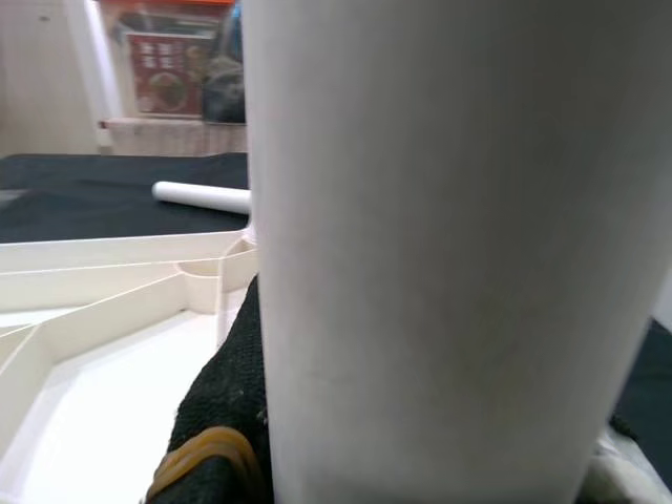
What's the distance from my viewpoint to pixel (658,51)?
~3.9cm
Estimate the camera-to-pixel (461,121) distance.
~3.9cm
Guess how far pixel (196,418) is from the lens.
~6.5cm
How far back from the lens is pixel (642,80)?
~3.7cm
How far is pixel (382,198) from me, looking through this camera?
~4.3cm
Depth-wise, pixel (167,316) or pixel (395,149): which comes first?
pixel (395,149)
